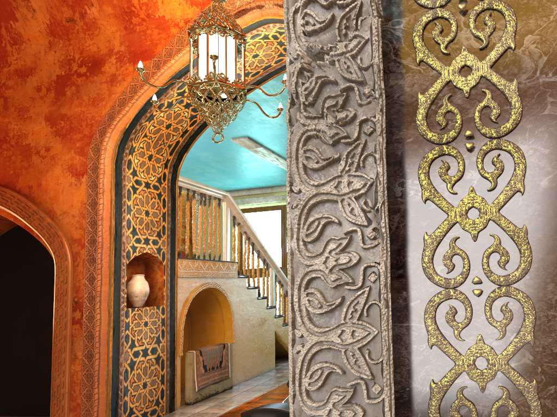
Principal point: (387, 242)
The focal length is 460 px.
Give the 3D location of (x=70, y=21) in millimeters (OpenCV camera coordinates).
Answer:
(-3671, -2496, 5255)

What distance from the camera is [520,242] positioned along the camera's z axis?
1047 mm

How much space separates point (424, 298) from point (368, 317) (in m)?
0.15

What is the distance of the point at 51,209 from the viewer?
5.27m

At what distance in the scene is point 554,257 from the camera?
1.04 m

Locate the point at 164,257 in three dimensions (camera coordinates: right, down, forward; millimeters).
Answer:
(-2878, 198, 5916)

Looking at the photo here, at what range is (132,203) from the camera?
544 cm

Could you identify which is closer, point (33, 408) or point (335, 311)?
point (335, 311)

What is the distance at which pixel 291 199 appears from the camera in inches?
42.3

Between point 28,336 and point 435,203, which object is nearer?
point 435,203

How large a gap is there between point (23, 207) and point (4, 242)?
158cm

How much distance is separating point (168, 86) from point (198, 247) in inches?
96.0

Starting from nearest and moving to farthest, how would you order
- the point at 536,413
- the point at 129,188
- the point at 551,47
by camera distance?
the point at 536,413
the point at 551,47
the point at 129,188

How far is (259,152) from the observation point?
9.75 metres

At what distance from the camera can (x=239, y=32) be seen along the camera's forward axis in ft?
12.6

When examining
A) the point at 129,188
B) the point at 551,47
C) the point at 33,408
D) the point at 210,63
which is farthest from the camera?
the point at 33,408

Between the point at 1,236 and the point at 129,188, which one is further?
the point at 1,236

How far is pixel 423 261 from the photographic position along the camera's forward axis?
3.58 ft

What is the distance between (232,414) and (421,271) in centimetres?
95

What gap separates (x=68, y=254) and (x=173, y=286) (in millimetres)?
1269

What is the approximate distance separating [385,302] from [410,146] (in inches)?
15.2

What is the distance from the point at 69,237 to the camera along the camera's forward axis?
518cm

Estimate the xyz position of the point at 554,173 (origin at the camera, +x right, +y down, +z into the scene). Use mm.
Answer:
(370, -155, 1052)
